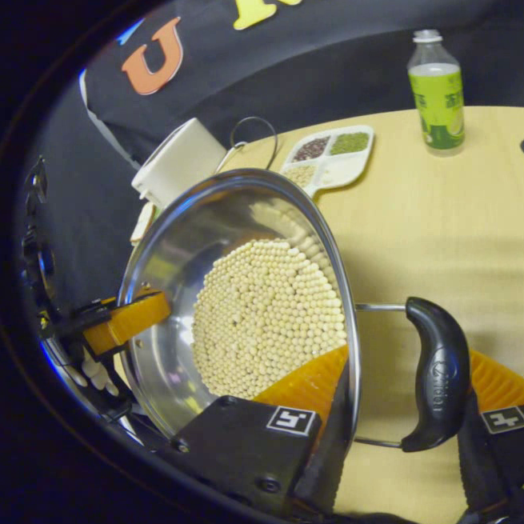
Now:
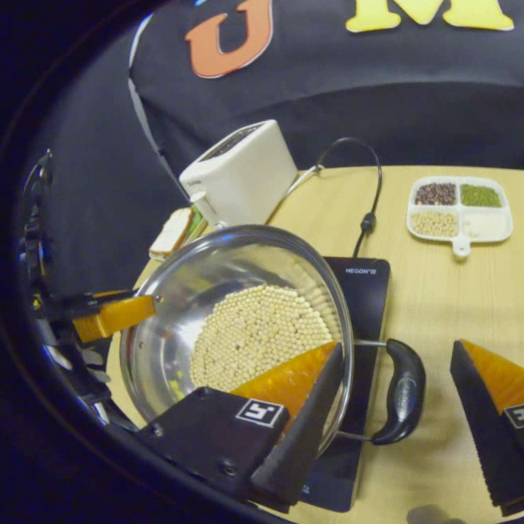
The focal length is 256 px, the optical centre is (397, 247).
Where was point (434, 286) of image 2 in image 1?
hidden
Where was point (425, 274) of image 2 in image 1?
hidden
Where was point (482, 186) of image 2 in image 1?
[357, 132]
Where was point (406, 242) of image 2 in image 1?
hidden
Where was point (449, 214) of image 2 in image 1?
[313, 165]
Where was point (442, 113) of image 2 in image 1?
[335, 72]
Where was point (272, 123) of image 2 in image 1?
[193, 121]
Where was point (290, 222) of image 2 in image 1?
hidden
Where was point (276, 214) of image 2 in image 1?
hidden
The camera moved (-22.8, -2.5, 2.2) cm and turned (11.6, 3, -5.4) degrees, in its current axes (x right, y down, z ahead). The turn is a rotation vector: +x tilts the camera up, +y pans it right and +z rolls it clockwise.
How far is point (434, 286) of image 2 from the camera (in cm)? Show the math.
Match in image 1: hidden, so can't triangulate
Depth ≈ 31.4 cm
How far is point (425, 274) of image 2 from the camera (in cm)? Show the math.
Match in image 1: hidden, so can't triangulate
Depth ≈ 32.7 cm
